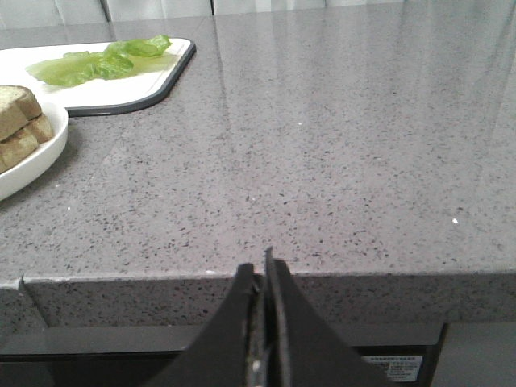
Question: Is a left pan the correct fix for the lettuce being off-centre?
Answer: Yes.

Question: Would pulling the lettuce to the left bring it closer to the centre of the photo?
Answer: No.

